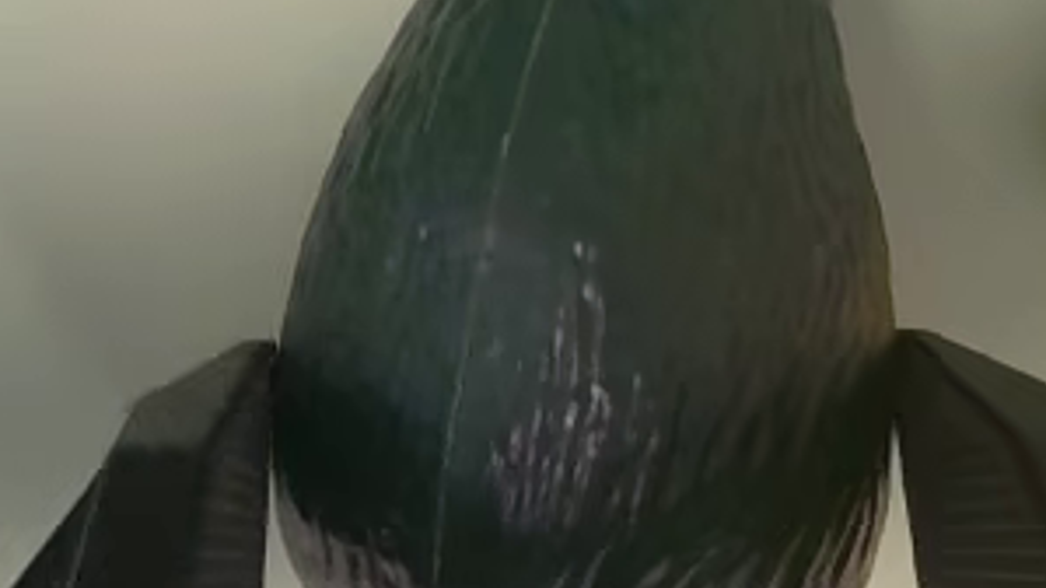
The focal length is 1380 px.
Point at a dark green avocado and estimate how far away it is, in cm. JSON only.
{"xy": [582, 372], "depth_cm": 10.3}
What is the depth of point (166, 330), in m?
0.155
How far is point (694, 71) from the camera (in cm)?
10.7
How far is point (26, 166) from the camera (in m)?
0.147
